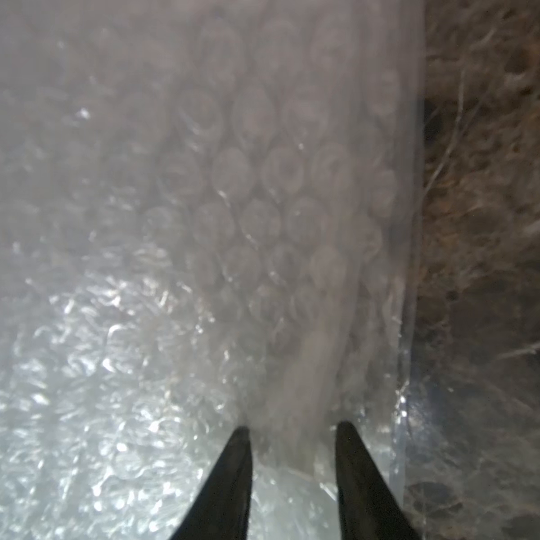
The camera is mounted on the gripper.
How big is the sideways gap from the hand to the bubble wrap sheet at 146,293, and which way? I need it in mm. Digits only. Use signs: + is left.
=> 44
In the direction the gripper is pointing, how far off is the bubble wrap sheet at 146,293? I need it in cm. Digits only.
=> 1.4
